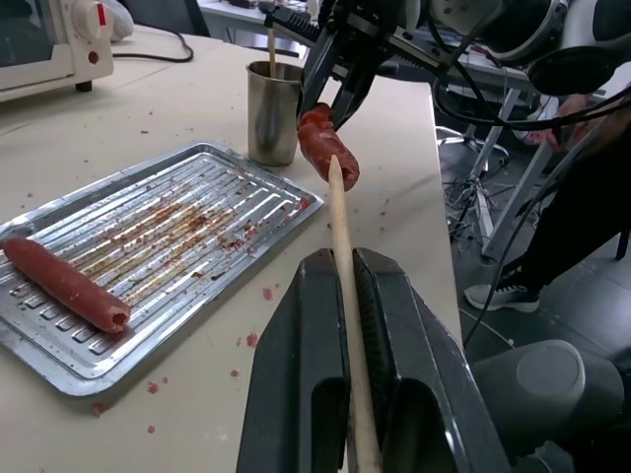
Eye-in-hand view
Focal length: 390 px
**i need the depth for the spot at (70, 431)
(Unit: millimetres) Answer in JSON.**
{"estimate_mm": 156}

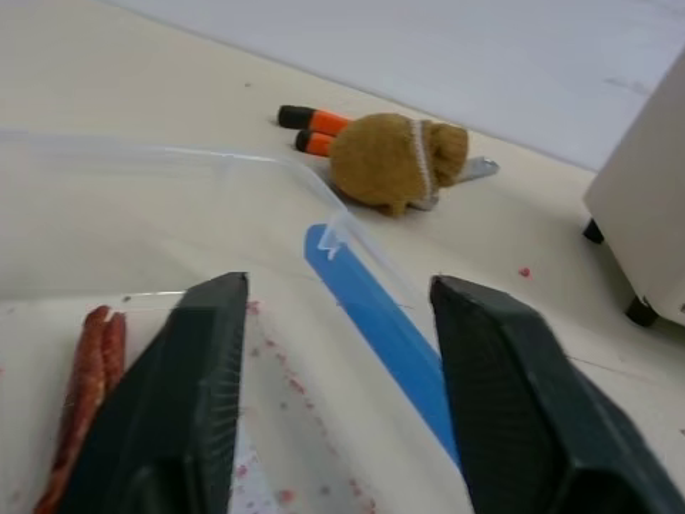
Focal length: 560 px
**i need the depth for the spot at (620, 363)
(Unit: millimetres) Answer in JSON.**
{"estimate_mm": 311}

